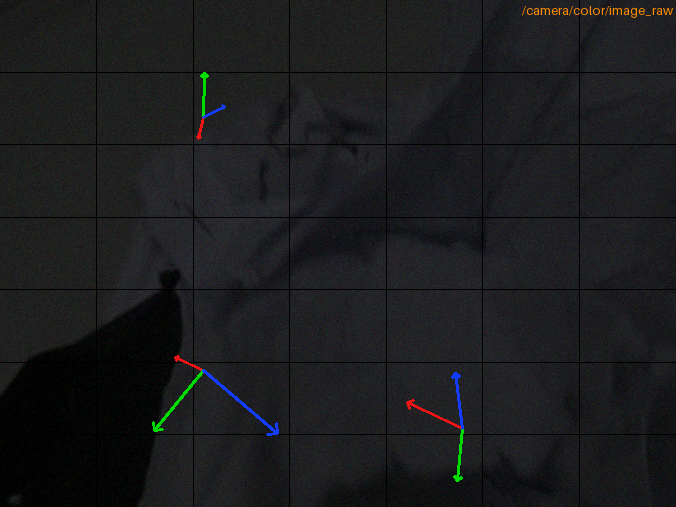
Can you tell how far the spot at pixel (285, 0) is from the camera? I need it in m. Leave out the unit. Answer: 0.318
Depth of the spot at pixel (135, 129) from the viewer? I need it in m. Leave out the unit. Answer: 0.315
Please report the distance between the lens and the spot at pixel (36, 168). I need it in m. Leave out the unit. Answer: 0.338
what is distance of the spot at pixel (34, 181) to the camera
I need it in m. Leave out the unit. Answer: 0.332
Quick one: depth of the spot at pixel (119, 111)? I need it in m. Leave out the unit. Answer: 0.332
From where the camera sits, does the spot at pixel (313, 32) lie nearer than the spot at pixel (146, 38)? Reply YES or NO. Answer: YES
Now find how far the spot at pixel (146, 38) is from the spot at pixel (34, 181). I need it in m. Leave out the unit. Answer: 0.088
